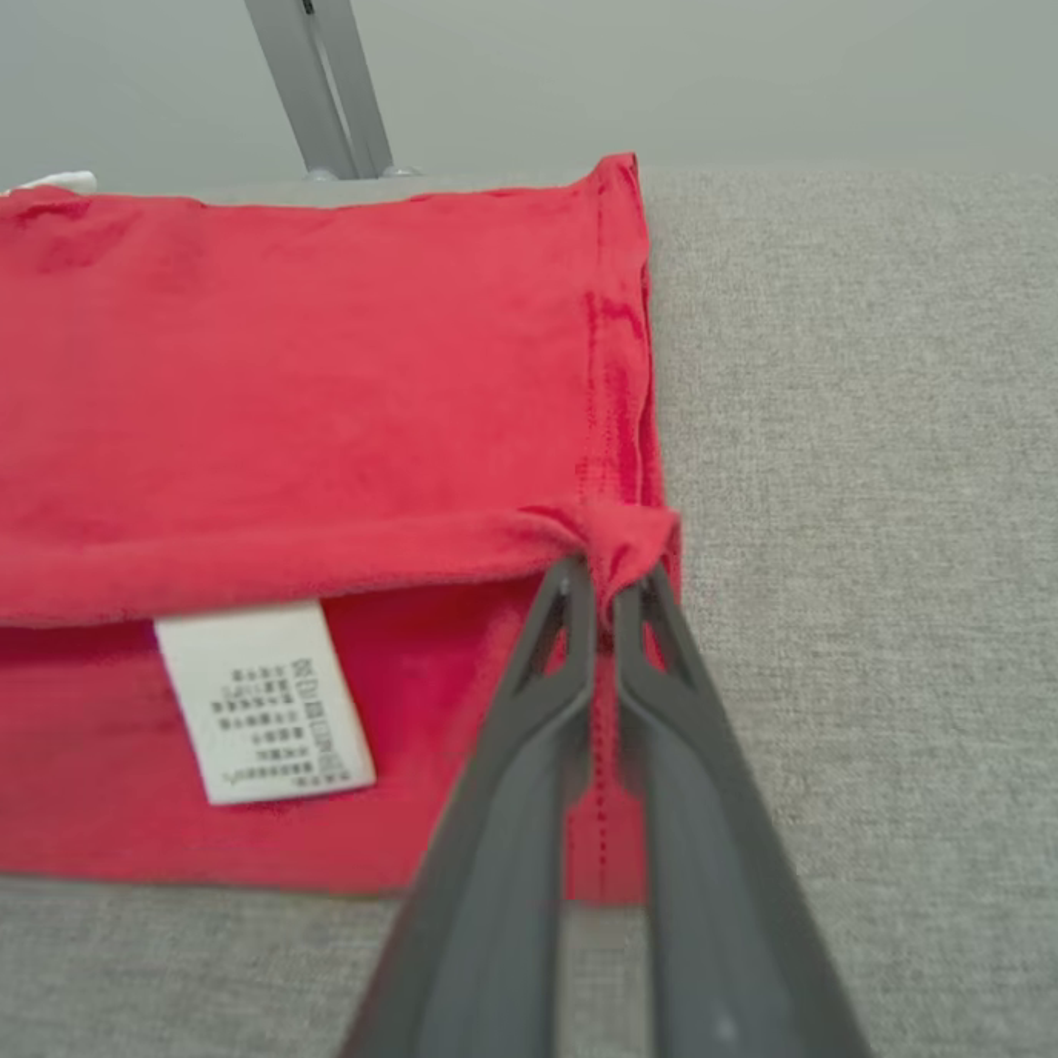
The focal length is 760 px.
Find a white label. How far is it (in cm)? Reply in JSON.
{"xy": [249, 658], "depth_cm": 11.4}
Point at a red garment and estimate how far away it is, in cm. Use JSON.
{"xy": [106, 415], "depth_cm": 21.2}
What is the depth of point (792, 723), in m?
0.147
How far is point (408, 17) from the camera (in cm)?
54.5
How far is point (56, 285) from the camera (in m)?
0.258
